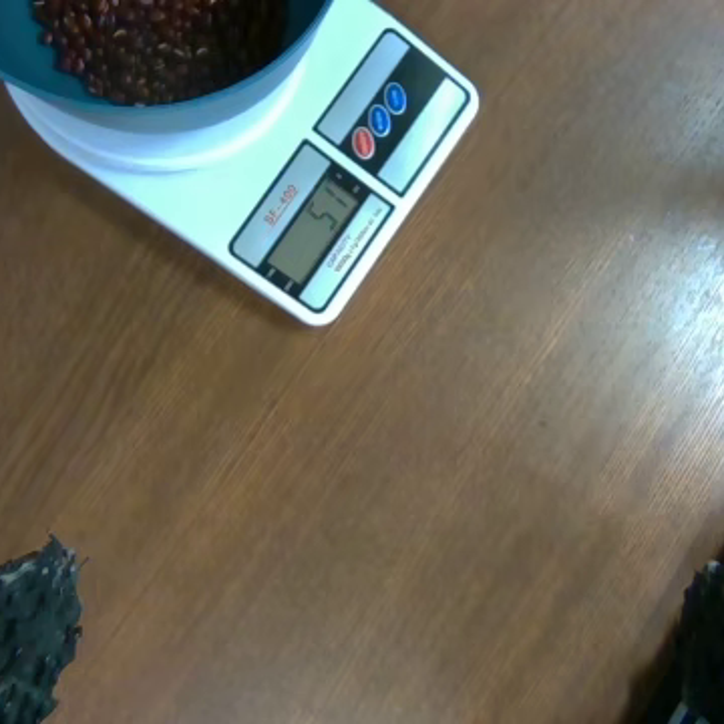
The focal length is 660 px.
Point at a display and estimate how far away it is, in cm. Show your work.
Location: (298, 252)
Opposite edges: (284, 272), (342, 190)
Apparent span = sqrt((342 - 284)**2 + (272 - 190)**2) = 100 px
True span ~ 5.0 cm
Depth = focal length * true span / apparent span = 660 * 5.0 / 100 = 33.0 cm
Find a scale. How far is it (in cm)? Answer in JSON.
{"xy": [284, 188], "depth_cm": 31.8}
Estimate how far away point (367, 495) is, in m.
0.339
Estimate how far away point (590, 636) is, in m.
0.353
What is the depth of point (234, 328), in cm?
33.4
